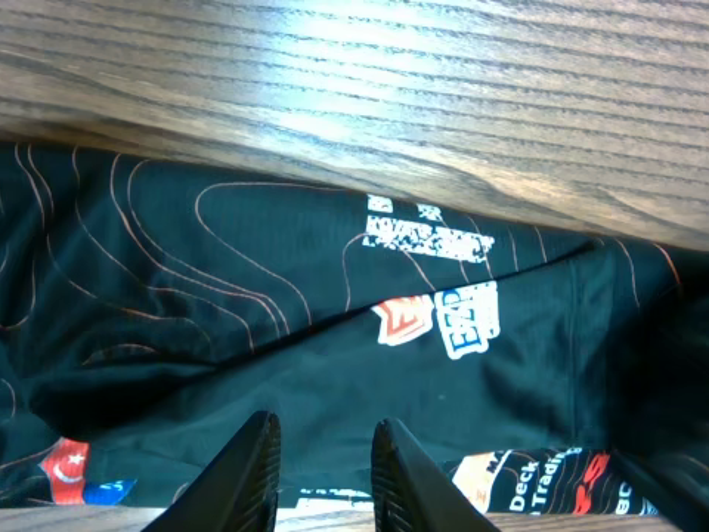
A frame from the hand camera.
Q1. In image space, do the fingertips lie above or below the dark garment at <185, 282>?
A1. In the image, the fingertips are below the dark garment at <185, 282>.

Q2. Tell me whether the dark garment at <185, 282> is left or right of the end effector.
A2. Left, no doubt.

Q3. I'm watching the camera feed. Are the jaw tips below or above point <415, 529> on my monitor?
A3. The jaw tips appear above point <415, 529> in the picture.

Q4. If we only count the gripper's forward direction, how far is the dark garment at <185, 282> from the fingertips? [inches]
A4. Approximately 3.1in.

